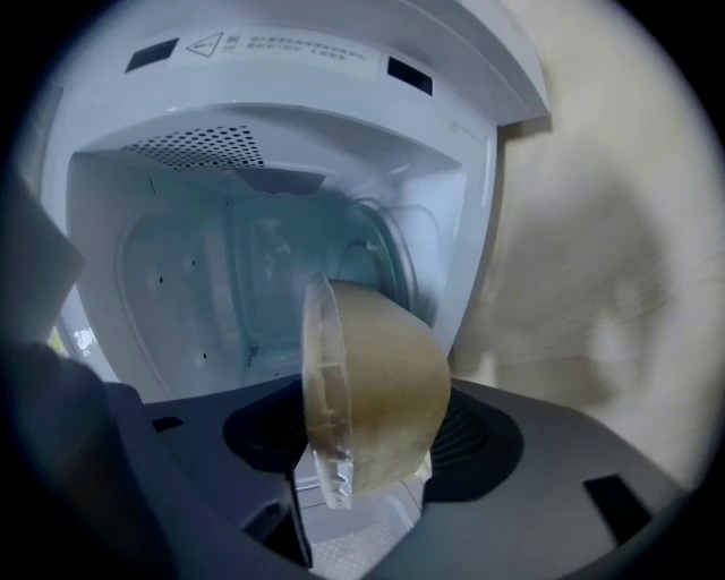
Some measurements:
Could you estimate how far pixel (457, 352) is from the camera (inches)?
5.6 inches, roughly.

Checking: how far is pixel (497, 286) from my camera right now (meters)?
The depth is 0.105 meters.

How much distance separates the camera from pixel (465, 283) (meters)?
Roughly 0.103 meters.

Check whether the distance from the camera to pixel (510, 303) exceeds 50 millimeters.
yep

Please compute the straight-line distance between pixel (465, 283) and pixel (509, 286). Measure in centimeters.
They're about 3.4 centimeters apart.

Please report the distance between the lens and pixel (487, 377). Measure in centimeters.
Approximately 11.8 centimeters.

